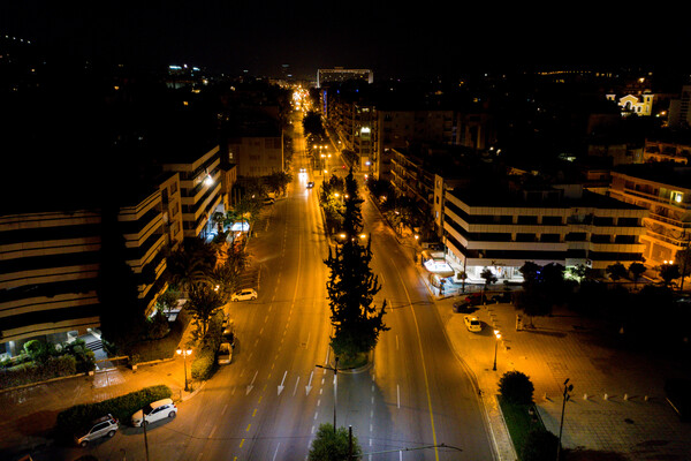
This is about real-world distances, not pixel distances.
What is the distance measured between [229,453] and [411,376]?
14.0 meters

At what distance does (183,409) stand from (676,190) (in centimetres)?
5676

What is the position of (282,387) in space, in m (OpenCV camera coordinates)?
(-4.30, 10.76, 34.28)

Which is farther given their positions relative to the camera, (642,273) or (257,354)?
(642,273)

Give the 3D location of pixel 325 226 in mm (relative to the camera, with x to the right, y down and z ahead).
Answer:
(-3083, -617, 76625)

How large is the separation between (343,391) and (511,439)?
11.1m

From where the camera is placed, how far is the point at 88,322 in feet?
127

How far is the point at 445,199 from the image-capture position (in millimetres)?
61062

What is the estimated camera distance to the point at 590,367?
37.4m

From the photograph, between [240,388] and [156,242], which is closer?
[240,388]

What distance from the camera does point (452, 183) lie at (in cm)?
6122

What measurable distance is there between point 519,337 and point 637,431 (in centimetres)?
1268

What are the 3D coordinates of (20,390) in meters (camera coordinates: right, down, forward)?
(-22.16, 10.87, 34.12)

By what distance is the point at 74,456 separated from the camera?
27938 mm

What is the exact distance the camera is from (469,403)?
107 ft

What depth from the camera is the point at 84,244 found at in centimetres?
3766

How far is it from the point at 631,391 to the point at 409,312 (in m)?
18.7

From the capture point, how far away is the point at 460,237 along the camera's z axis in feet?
178

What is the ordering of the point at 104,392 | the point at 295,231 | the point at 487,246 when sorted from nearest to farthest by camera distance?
the point at 104,392 < the point at 487,246 < the point at 295,231

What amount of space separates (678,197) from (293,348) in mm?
47406

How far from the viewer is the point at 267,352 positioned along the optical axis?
39.3 meters

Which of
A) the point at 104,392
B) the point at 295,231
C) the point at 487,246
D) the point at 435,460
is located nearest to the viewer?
the point at 435,460

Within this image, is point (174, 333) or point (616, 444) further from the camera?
point (174, 333)
